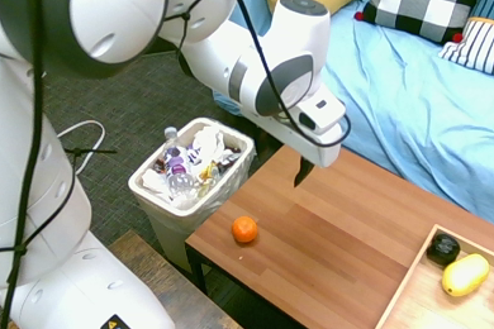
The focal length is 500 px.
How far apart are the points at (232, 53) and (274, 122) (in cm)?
20.8
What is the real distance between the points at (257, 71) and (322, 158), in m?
0.218
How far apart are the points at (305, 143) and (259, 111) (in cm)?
16.4
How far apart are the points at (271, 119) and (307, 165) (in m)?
0.100
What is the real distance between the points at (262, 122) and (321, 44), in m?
0.213
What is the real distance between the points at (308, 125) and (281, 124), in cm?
8.2
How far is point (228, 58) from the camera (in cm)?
68.4
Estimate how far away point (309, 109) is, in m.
0.776
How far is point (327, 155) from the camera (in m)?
0.807
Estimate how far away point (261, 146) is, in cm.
94.2
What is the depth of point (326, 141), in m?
0.789
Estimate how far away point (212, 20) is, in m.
0.480
